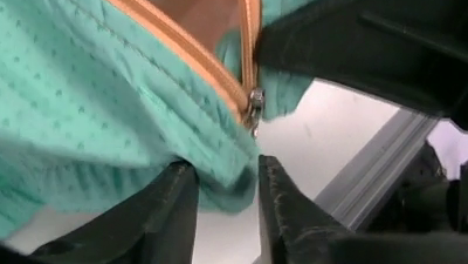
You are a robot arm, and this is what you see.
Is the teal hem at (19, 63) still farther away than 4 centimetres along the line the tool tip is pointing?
Nope.
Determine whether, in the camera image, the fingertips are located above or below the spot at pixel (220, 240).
Above.
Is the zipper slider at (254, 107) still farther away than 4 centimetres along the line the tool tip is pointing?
Nope.
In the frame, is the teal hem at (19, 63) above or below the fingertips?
Above.
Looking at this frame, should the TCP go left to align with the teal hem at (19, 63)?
Yep.
